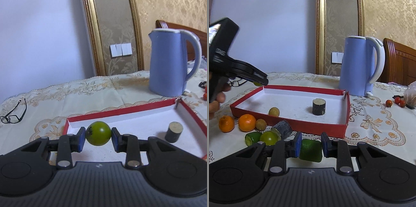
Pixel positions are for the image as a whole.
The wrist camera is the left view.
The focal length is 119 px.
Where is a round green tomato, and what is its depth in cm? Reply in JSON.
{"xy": [98, 133], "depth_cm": 13.3}
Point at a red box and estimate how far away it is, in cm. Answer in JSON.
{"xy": [118, 112], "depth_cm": 29.4}
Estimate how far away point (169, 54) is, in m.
0.303
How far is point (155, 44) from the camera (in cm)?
33.1
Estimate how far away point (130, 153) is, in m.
0.072
